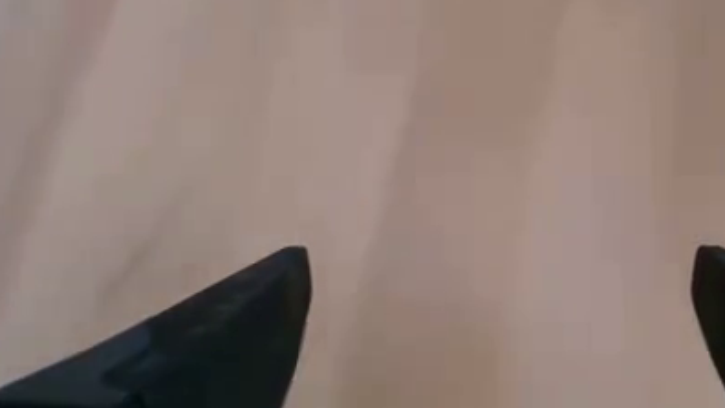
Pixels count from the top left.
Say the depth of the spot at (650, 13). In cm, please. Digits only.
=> 21.1
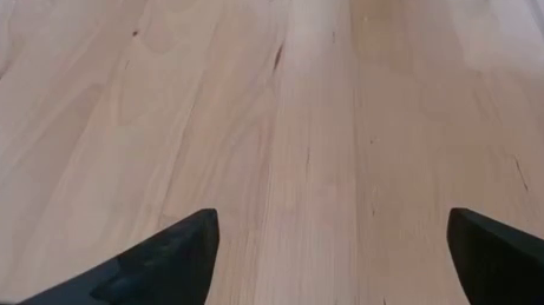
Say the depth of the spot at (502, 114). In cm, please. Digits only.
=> 26.5
